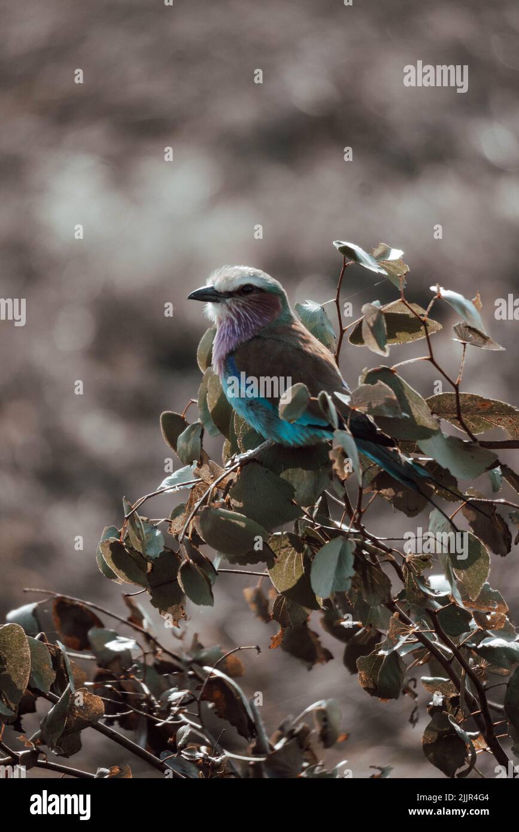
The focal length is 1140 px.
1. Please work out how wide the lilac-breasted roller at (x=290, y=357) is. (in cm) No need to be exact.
~8 cm
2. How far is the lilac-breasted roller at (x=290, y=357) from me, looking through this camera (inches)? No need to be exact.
~33 in
